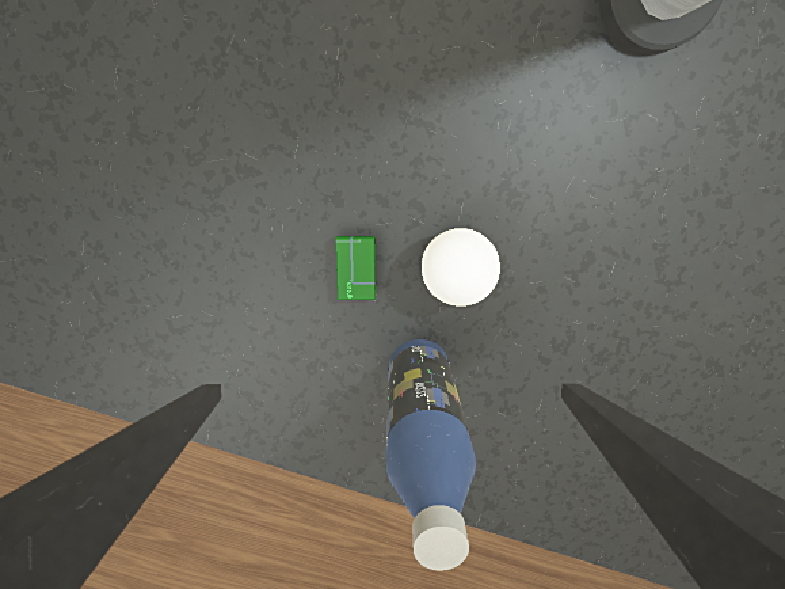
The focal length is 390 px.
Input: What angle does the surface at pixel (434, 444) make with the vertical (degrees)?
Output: 25
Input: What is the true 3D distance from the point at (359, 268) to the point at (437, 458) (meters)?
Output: 0.172
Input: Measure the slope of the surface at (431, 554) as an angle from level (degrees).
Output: 0
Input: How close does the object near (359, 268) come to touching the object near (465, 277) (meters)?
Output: 0.044
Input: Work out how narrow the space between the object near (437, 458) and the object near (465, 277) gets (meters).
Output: 0.054
